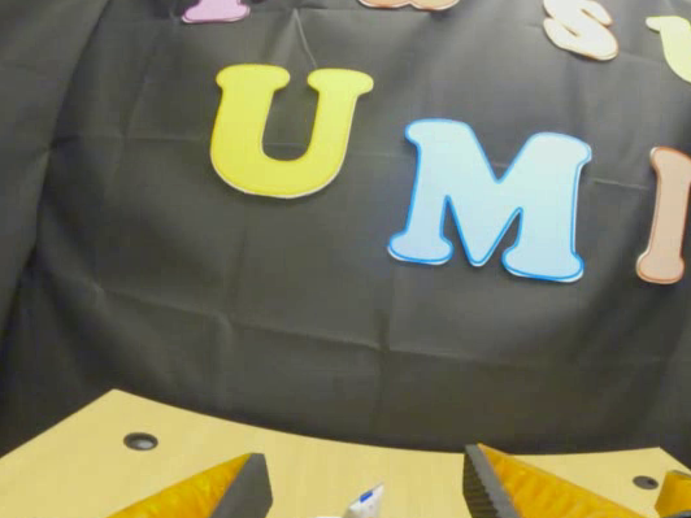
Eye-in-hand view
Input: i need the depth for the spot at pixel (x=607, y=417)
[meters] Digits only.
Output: 0.773
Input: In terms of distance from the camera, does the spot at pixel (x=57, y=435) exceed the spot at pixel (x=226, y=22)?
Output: no
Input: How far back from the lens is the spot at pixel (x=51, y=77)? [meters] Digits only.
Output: 0.835
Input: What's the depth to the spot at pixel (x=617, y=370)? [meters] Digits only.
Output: 0.774
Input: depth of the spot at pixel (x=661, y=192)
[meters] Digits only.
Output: 0.762
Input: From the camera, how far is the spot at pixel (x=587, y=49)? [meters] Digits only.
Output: 0.808
